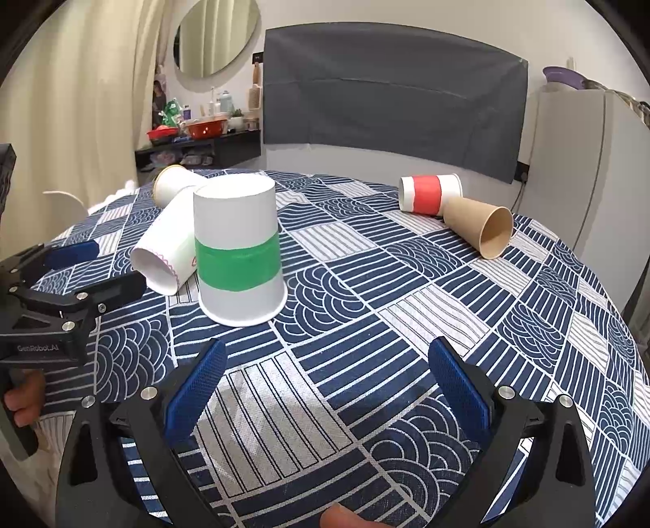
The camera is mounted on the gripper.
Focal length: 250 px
point (457, 189) z-depth:
31.6 centimeters
closest between point (512, 133) and point (486, 330):
point (486, 330)
Euclidean distance point (132, 202) to point (512, 133):
129.3 centimeters
depth reading for point (411, 183):
33.5 centimeters
nearest pick (point (132, 202), point (473, 361)):
point (473, 361)
distance between point (473, 361) and point (237, 192):
19.0 centimeters
point (237, 192) camera range:
13.3 centimeters
Euclidean point (457, 189)–point (411, 183):
7.0 centimeters
